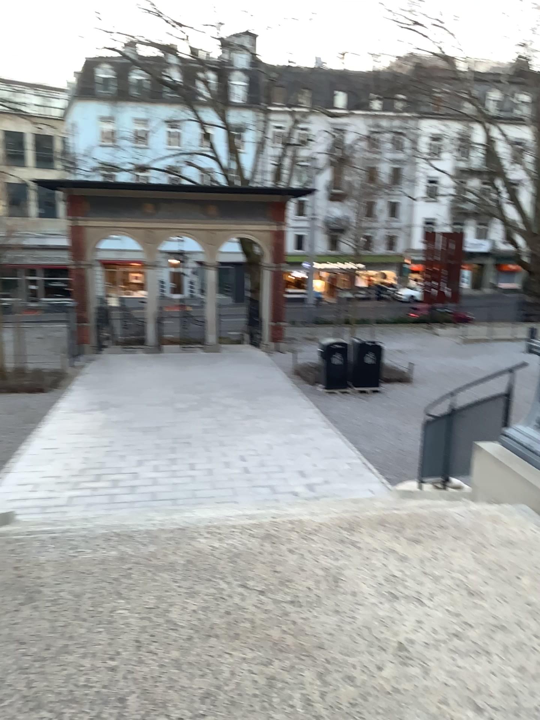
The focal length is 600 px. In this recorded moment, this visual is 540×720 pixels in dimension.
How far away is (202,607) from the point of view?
258 cm

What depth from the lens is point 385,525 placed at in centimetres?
335

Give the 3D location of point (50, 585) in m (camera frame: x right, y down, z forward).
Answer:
(-1.00, 1.07, 2.73)

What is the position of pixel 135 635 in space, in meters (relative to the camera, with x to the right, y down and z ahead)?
(-0.53, 1.13, 2.38)

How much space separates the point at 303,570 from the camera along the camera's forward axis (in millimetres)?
2887

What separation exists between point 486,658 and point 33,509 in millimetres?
2571

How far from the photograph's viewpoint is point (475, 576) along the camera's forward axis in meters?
2.87

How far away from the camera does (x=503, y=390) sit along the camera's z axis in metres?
4.68

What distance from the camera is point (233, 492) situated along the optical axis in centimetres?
390

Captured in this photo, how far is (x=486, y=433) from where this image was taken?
14.9 ft

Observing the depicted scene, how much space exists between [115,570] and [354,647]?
1188mm

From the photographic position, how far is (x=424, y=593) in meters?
2.72

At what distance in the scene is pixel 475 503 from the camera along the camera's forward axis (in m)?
3.72

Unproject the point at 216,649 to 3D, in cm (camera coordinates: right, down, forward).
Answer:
(-20, 115, 232)

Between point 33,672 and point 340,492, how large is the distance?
2.34 m

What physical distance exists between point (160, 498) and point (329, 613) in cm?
151
